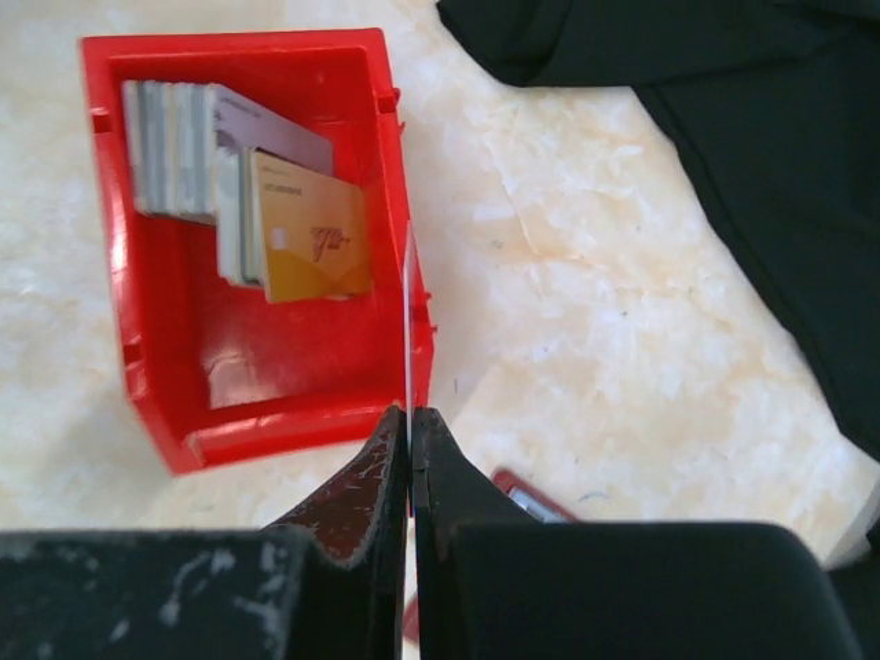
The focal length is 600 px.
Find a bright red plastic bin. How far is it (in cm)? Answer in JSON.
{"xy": [261, 378], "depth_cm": 30.8}
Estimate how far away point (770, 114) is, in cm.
37.0
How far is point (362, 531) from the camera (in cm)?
7.4
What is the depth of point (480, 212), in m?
0.338
